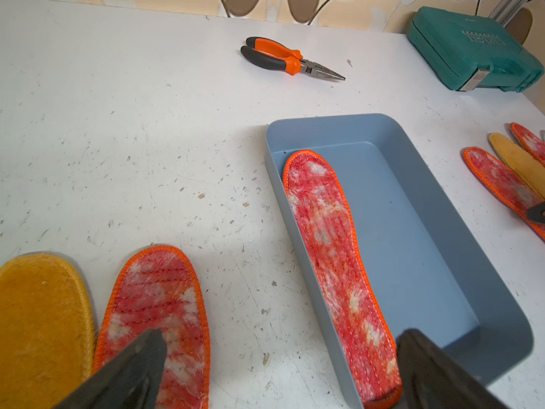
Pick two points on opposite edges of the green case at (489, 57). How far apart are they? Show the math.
Actual size ≈ 27.3 cm
Endpoints: (410, 42), (544, 68)
Size in pixels = sqrt((544 - 410)^2 + (68 - 42)^2) = 136 px
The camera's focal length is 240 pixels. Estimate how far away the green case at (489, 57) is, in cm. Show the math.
Distance from the camera = focal length * actual size / size in pixels = 240 * 27.3 / 136 = 48.2 cm
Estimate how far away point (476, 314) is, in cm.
25.3
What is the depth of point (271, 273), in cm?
22.6
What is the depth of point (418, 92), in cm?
44.8
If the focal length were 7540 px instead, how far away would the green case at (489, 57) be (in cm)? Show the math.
Distance from the camera = focal length * actual size / size in pixels = 7540 * 27.3 / 136 = 1513.5 cm
